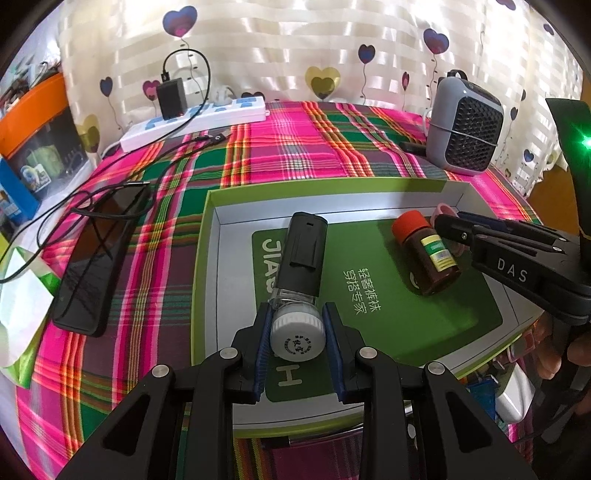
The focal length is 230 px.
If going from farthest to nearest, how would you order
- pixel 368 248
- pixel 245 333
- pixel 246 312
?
pixel 368 248 > pixel 246 312 > pixel 245 333

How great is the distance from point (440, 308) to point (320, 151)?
20.6cm

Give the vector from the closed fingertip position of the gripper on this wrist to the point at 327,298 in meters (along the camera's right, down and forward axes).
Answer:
(0.020, -0.006, 0.006)

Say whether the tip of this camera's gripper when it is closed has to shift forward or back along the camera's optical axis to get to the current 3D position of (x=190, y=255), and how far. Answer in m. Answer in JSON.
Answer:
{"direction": "forward", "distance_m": 0.025}

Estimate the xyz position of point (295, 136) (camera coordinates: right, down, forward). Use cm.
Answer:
(0.1, -15.2, 27.5)

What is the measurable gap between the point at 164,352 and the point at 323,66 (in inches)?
19.00

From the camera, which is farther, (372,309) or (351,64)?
(351,64)

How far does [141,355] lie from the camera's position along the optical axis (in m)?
0.109

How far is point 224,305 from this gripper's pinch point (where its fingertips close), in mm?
43

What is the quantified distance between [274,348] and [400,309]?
84 mm

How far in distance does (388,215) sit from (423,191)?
0.041 metres

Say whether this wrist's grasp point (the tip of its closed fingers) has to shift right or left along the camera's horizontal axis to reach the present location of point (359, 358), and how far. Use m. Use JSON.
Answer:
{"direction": "right", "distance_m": 0.023}

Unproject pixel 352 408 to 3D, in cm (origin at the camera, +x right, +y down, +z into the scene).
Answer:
(3.0, 8.4, 9.6)

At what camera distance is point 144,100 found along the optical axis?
0.308 metres

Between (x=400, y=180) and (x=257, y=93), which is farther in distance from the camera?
(x=257, y=93)

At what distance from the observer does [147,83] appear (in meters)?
0.280

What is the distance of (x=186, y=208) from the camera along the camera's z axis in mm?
185

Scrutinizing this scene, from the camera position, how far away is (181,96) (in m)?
0.270

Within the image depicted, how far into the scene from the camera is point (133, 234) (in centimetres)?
16.8

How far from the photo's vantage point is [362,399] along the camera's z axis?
6.5 cm

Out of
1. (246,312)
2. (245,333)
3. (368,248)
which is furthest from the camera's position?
(368,248)

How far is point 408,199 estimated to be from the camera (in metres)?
0.179

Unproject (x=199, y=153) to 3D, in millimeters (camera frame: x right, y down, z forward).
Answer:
(-120, -122, 249)

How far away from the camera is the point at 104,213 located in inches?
6.74

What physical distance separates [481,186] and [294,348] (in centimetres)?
33.4

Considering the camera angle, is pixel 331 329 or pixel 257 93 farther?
pixel 257 93

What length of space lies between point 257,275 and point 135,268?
0.334 feet
